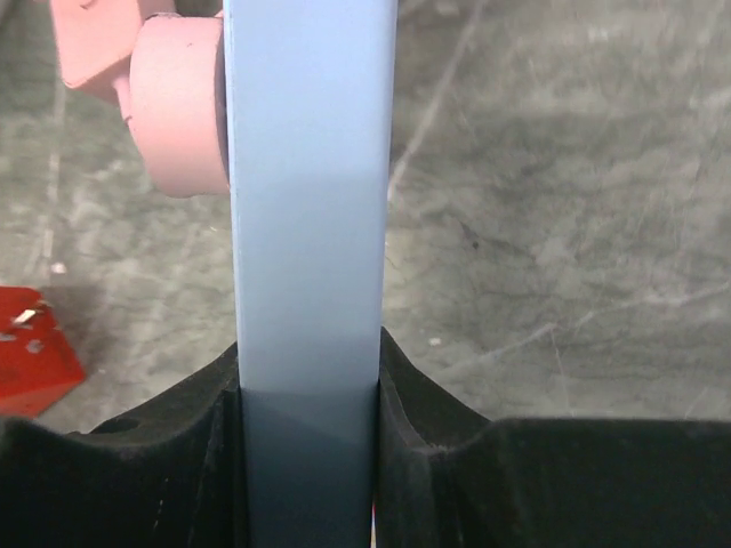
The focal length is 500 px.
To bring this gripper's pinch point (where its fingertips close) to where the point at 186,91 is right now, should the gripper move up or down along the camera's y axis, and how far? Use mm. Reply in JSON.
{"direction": "up", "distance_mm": 51}

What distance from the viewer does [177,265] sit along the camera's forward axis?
239 millimetres

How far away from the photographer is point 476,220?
0.669ft

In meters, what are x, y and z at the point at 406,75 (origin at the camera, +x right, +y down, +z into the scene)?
(0.017, -0.083, 0.209)

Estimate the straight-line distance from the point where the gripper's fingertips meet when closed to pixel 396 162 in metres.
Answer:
0.094

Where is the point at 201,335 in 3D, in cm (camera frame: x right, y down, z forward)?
(-8.0, 3.0, 23.7)

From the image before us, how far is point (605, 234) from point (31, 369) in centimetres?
25.8

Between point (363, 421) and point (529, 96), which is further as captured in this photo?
point (529, 96)

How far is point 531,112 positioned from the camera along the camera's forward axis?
19.7 cm

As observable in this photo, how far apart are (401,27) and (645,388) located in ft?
0.568

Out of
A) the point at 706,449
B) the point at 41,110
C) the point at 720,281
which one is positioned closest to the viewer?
the point at 706,449

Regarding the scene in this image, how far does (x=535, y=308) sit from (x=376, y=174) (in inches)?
5.30

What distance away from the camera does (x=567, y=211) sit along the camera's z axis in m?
0.196

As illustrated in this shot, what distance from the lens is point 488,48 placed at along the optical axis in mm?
200

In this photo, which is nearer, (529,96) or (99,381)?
(529,96)

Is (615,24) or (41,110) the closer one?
(615,24)

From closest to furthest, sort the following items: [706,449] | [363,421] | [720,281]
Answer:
[706,449]
[363,421]
[720,281]

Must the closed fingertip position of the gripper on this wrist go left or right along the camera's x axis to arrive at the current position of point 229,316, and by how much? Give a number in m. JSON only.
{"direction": "left", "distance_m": 0.051}

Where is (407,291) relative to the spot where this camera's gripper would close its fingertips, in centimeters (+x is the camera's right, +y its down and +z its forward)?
(3.1, -1.1, 6.3)

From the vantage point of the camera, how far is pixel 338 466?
0.100 meters

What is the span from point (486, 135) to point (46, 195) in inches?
9.01

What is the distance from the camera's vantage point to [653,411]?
0.626ft

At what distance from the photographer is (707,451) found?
0.108 ft

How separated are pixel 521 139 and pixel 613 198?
41mm

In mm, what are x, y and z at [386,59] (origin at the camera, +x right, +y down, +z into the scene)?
(3, -35, 82)

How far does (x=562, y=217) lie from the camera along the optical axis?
0.643ft

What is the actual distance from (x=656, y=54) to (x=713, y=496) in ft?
0.659
